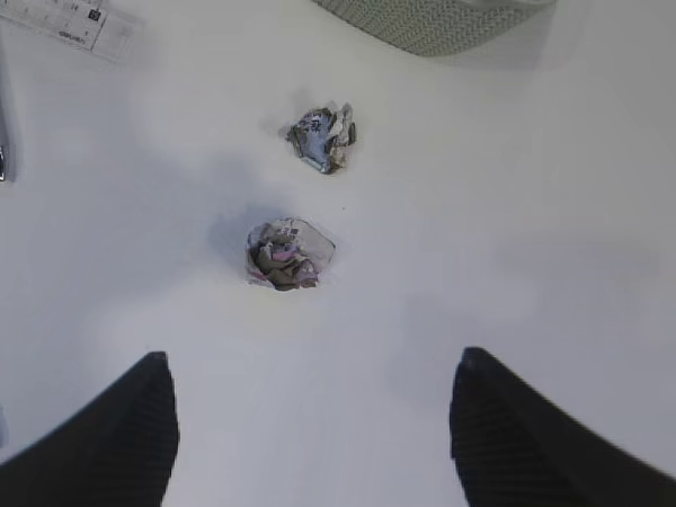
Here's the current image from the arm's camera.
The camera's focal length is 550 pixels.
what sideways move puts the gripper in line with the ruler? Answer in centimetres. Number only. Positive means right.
-11.7

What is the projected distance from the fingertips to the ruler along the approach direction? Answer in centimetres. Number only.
22.2

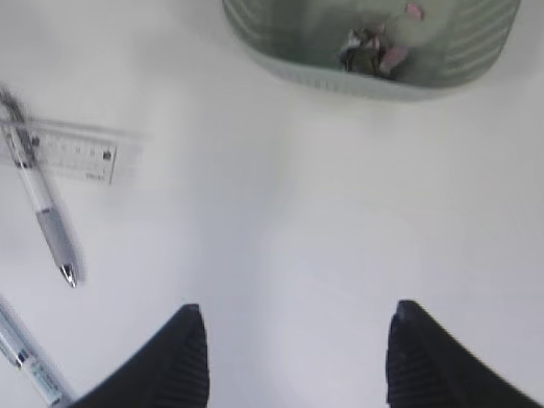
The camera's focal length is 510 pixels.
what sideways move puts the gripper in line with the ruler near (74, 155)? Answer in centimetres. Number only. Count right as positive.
-14.5

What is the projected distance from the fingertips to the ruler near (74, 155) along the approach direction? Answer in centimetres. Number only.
23.7

